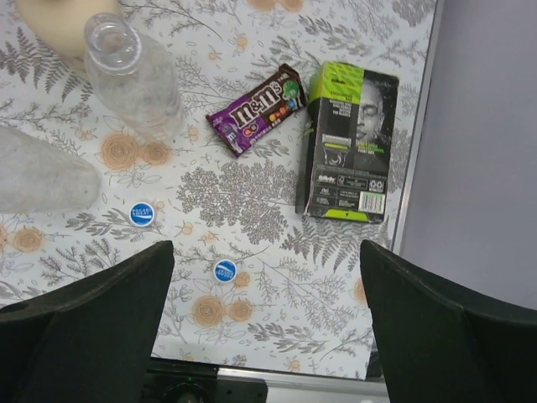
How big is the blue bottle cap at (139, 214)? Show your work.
Real size ≈ 2.8 cm
Edges: (129, 214), (154, 214)
Size in pixels = 154 - 129 = 25 px
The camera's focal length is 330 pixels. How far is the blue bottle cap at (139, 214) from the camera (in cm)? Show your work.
Depth = focal length · real size / size in pixels = 330 · 2.8 / 25 = 37.0 cm
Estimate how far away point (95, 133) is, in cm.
38.1
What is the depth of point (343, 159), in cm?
38.6
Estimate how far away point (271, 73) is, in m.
0.421
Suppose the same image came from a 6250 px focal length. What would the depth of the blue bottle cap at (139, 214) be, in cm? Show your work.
Depth = focal length · real size / size in pixels = 6250 · 2.8 / 25 = 700.0 cm
